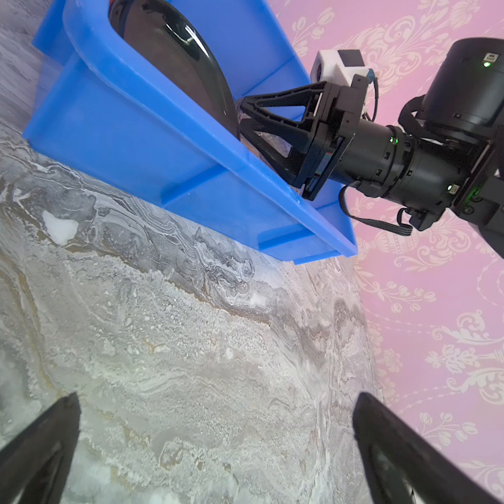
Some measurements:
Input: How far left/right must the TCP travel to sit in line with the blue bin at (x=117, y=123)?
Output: left 52 mm
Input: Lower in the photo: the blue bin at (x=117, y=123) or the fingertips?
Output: the fingertips
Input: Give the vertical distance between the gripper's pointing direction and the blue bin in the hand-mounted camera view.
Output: up 76 mm
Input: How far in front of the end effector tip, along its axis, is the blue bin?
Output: 99 mm
